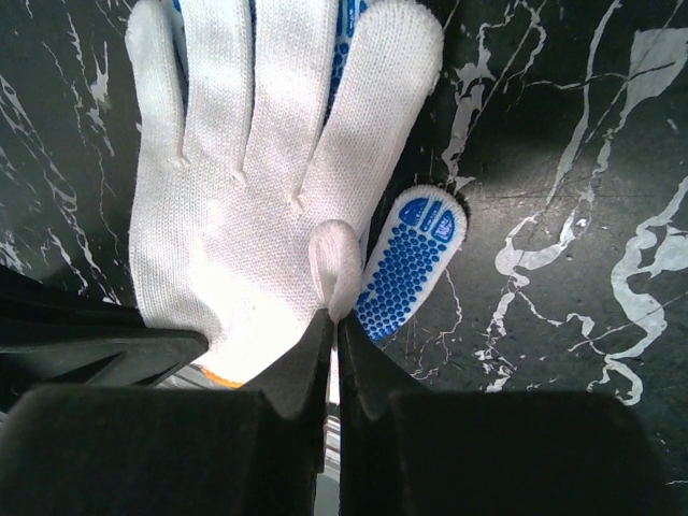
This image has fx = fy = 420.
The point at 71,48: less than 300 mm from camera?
yes
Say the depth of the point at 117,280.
It's roughly 322 mm from the lens.
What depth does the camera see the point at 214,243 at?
I'd estimate 168 mm.
